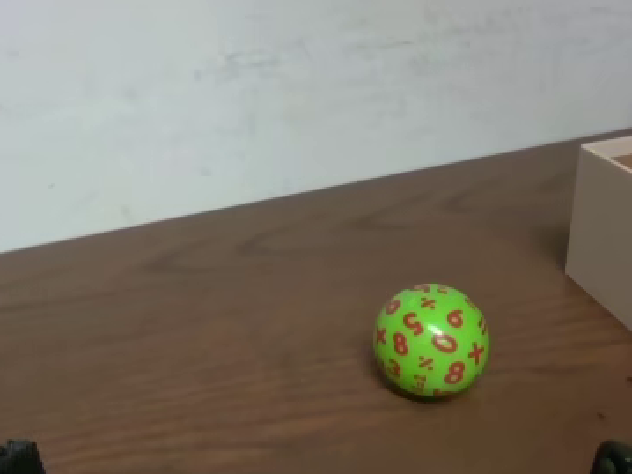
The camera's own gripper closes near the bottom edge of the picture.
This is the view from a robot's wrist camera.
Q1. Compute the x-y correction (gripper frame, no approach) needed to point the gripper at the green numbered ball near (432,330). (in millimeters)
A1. 69 millimeters right; 93 millimeters down.

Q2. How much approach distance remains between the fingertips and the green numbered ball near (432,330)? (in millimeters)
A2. 192 millimeters.

